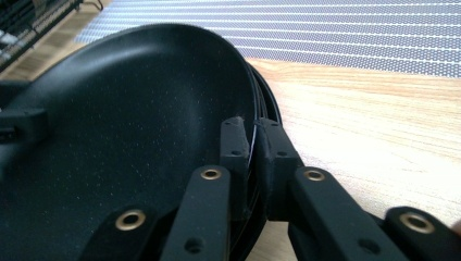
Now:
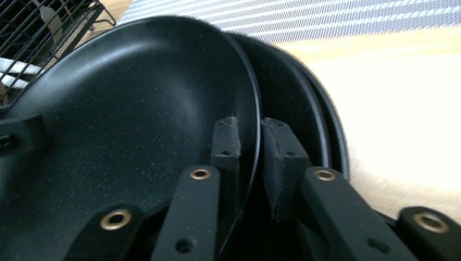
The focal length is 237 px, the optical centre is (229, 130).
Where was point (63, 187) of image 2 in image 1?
[26, 157]
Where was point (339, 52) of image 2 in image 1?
[291, 75]
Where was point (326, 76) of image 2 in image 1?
[277, 93]
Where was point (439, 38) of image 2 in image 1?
[364, 78]
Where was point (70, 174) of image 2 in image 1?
[34, 146]
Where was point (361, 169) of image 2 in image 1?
hidden
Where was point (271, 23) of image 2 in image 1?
[243, 38]
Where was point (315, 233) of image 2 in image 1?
on the gripper
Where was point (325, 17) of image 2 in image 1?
[287, 43]
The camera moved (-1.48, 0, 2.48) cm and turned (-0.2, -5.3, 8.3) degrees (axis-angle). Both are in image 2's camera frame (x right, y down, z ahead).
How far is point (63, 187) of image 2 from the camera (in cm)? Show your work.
In image 1: (26, 157)
Lens distortion: small
With the camera's turn undone = (26, 157) rotated by (0.2, 5.3, -8.3) degrees = (67, 180)
Parallax in y = 180 - 187 = -7 px, too small to triangulate
Depth by eye ≈ 17.6 cm
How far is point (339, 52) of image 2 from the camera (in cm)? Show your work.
In image 1: (291, 75)
Lens distortion: small
With the camera's turn undone = (291, 75) rotated by (0.2, 5.3, -8.3) degrees = (306, 62)
Parallax in x = 306 - 339 = -33 px
Pixels from centre = 306 - 229 = 77 px
Depth = (focal length × move right - pixels from centre × move ahead) / parallax = (237 × (-1.48) - 77 × 2.48) / (-33) = (-350.76 - 190.96) / (-33) = -541.72 / (-33) = 16.4 cm
